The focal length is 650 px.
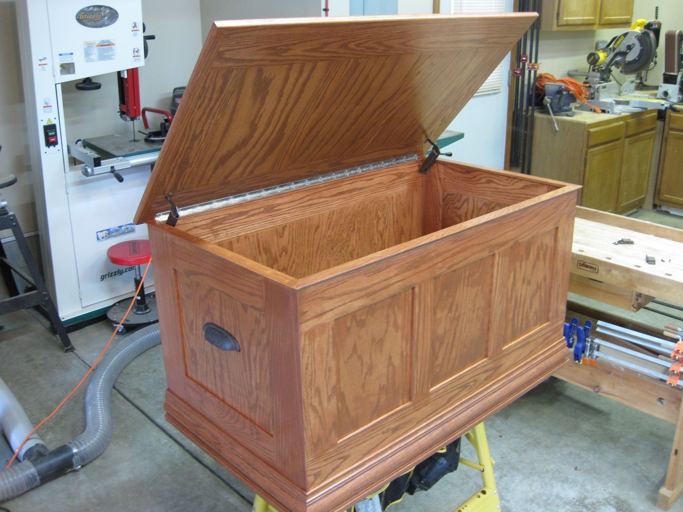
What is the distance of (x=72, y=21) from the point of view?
3078mm

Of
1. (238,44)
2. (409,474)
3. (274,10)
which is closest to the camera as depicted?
(238,44)

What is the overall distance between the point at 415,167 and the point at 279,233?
64 cm

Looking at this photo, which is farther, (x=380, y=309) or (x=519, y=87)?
(x=519, y=87)

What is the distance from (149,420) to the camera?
114 inches

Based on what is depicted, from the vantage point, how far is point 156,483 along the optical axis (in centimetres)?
251

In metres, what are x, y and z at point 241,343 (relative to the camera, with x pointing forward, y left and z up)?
(1.38, 0.21, -0.19)

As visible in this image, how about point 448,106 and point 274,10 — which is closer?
point 448,106

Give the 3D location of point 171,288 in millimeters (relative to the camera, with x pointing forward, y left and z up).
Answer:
(1554, 407, -77)

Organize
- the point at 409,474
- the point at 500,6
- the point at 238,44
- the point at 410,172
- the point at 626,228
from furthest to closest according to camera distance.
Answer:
the point at 500,6 > the point at 626,228 > the point at 410,172 > the point at 409,474 > the point at 238,44

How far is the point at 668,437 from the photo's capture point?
2750 millimetres

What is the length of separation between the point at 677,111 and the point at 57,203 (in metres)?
4.53

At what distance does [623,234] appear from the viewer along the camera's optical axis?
104 inches

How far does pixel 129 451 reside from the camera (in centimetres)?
269

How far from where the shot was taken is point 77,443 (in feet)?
8.41

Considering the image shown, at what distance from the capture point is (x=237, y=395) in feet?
4.79

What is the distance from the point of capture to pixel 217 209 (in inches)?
67.8

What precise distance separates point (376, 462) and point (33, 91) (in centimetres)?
262

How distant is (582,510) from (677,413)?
0.49m

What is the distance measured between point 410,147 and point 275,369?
3.94 feet

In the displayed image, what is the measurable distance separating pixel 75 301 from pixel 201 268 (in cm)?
246

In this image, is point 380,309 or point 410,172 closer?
point 380,309

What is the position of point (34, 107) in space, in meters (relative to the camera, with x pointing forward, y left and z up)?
(3.17, 1.50, 0.73)
